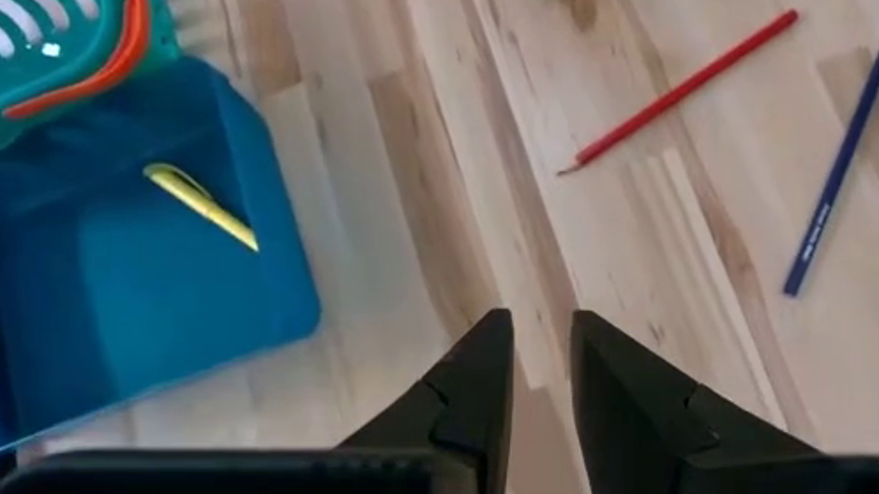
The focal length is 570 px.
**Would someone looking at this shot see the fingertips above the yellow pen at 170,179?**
No.

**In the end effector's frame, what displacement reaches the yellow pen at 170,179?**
Move 24.1 centimetres left, 4.1 centimetres down and 29.3 centimetres forward.

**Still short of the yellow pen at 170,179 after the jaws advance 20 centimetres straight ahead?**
Yes

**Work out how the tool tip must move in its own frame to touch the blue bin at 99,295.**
In the end effector's own frame, reaching the blue bin at 99,295 takes a move of 29.7 centimetres left, 12.1 centimetres down and 27.1 centimetres forward.

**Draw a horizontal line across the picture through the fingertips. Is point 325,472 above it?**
No.

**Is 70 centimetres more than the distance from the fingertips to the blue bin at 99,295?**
Yes

